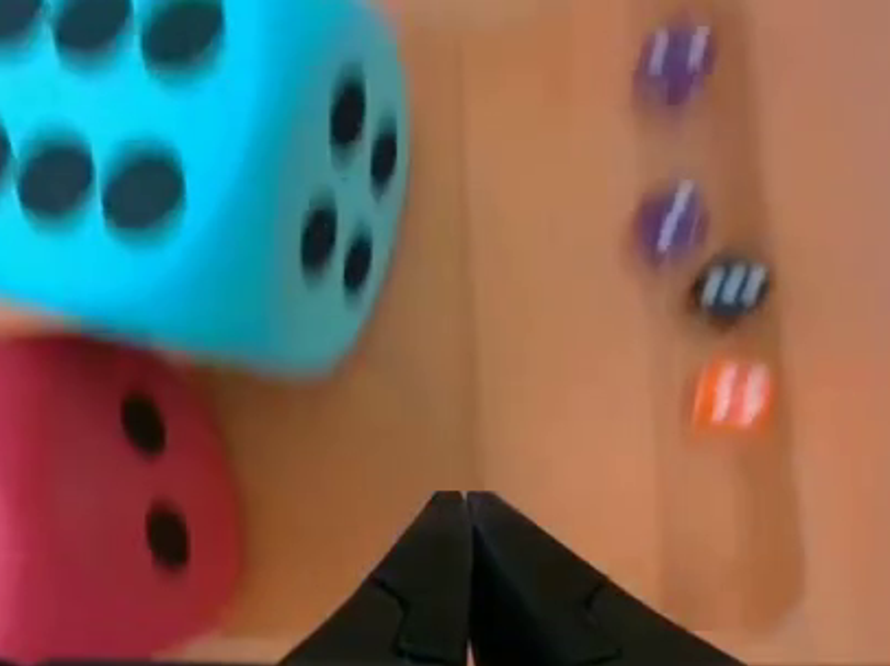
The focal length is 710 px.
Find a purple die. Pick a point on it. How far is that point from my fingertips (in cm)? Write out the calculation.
Where the fingertips would meet: pixel (467, 517), depth ≈ 10.9 cm
Purple die: pixel (676, 58), depth ≈ 17.6 cm
Ahead = object depth - fingertip depth = 17.6 - 10.9 = 6.7 cm
Right of the fingertips ≈ 5.9 cm
Down from the fingertips ≈ -10.3 cm
Straight-line distance = sqrt(ahead^2 + right^2 + down^2) = sqrt(6.7^2 + 5.9^2 + (-10.3)^2) = 13.6 cm
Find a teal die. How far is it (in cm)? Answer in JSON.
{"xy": [161, 145], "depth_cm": 12.4}
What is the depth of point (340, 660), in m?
0.057
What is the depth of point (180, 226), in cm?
12.3
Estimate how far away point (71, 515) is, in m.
0.137
